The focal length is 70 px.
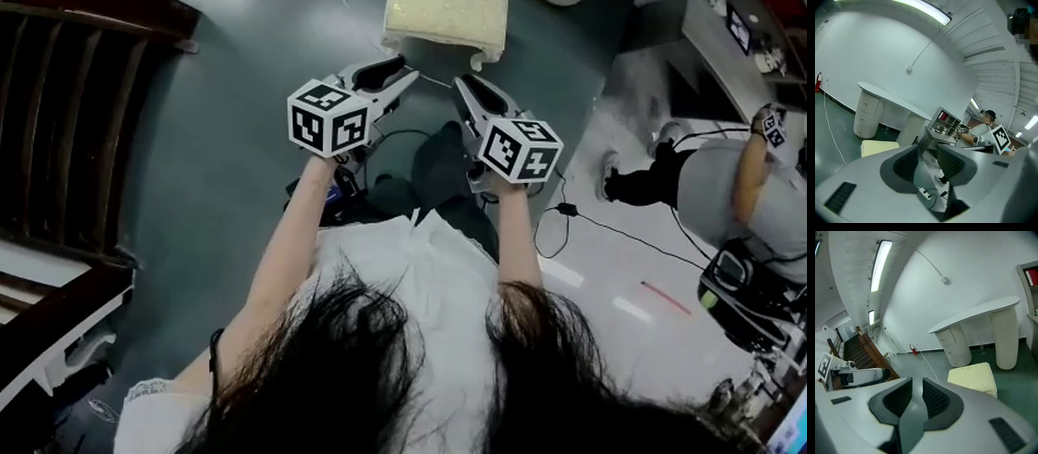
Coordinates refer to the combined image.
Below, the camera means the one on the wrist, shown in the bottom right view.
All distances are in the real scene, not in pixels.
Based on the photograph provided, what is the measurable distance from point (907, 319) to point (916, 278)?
1101mm

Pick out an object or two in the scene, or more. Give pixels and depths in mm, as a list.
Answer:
- white table [976,315]: 571 mm
- stool [971,378]: 455 mm

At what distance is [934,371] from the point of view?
134.7cm

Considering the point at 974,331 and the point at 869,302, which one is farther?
the point at 869,302

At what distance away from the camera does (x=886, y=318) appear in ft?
8.567

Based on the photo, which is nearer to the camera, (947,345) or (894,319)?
(947,345)

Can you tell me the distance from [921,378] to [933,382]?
142.9 centimetres

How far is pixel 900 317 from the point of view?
2.095 metres

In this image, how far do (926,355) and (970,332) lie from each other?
1.401 m

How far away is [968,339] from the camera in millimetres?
1251

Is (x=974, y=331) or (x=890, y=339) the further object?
(x=890, y=339)

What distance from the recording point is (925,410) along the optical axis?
27.56 inches

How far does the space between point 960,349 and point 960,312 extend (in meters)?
0.605

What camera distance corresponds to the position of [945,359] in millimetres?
1557

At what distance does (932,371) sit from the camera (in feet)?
4.603

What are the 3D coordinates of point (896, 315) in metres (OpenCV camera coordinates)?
(-0.988, -0.928, 2.144)

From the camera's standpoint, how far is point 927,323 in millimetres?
1661

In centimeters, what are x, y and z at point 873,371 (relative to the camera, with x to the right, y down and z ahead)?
(-8.4, 4.7, 9.0)
